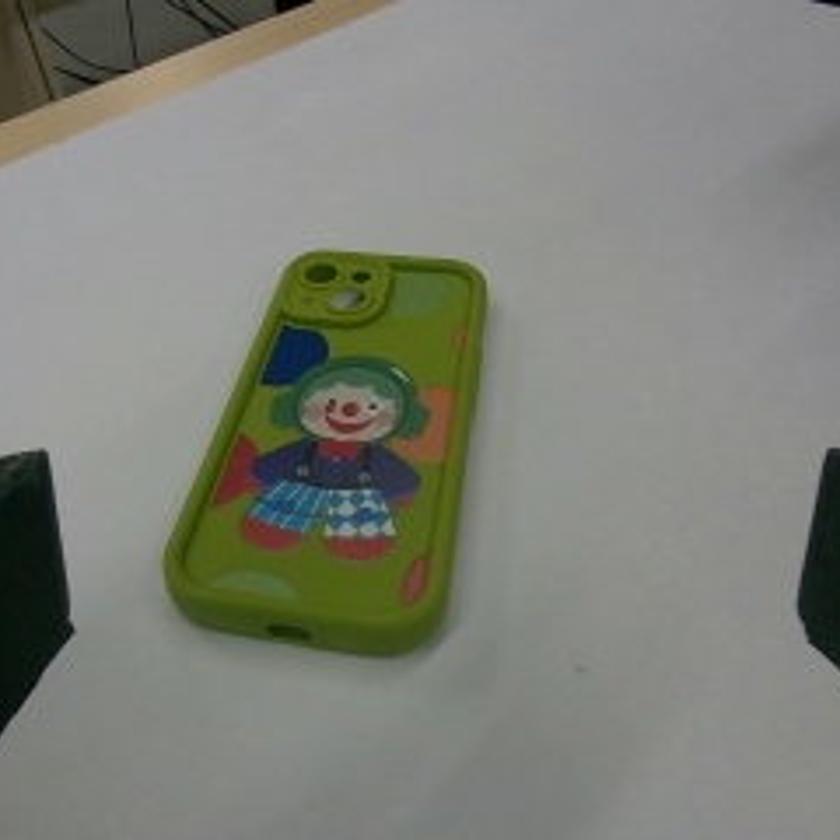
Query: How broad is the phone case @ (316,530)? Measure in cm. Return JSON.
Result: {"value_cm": 7.6}
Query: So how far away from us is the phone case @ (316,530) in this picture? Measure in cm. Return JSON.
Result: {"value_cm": 20.9}
